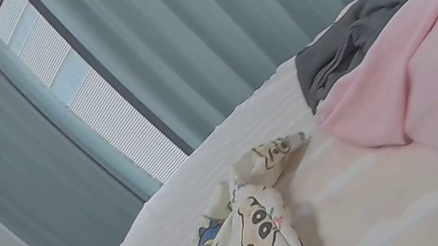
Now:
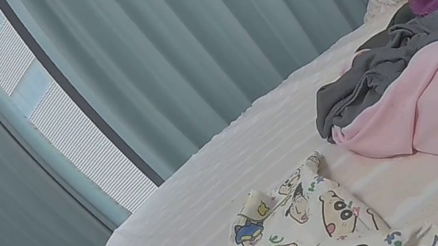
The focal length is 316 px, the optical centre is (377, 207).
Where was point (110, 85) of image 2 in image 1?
[136, 59]
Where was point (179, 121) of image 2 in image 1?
[206, 92]
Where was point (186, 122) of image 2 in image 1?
[214, 92]
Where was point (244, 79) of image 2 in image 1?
[272, 45]
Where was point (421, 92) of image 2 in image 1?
[415, 48]
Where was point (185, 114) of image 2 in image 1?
[213, 85]
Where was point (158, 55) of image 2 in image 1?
[181, 25]
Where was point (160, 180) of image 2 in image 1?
[189, 151]
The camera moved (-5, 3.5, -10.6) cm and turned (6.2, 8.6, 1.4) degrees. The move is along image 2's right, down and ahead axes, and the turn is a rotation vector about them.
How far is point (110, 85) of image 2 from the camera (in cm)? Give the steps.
Same point in image 1: (136, 59)
Lens distortion: too large to triangulate
Depth ≈ 118.1 cm
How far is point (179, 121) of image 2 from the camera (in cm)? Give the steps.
Same point in image 1: (206, 92)
Lens distortion: too large to triangulate
Depth ≈ 138.3 cm
